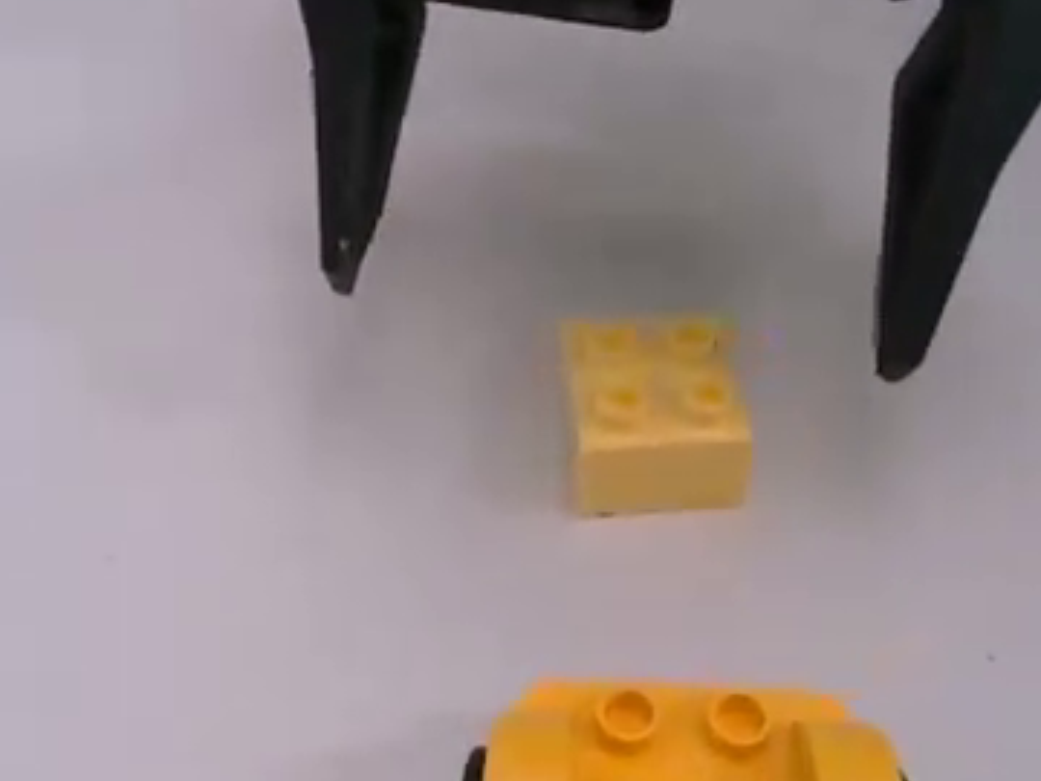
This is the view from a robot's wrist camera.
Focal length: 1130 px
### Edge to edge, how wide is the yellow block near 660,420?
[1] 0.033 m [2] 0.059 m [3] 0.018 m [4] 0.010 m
[1]

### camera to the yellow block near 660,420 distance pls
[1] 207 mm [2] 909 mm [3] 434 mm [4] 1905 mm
[1]

